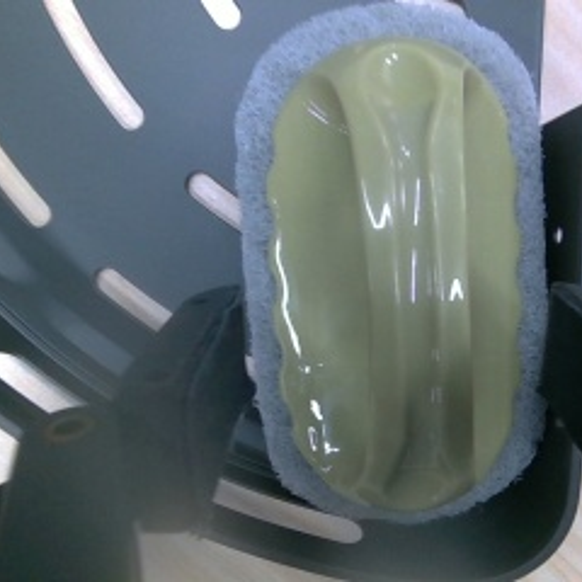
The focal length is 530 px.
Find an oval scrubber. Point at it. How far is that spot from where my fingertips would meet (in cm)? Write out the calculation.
Where the fingertips would meet: at (389, 331), depth ≈ 11.2 cm
Oval scrubber: at (394, 243), depth ≈ 9.1 cm
Forward = object depth − fingertip depth = 9.1 − 11.2 = -2.1 cm
Right of the fingertips ≈ -0.1 cm
Down from the fingertips ≈ -1.7 cm
Straight-line distance = √(forward² + right² + down²) = √((-2.1)² + (-0.1)² + (-1.7)²) = 2.7 cm
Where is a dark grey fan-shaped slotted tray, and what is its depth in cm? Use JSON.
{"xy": [18, 73], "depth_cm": 15.1}
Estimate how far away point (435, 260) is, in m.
0.093
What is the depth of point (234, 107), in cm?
15.4
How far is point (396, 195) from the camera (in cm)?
9.0
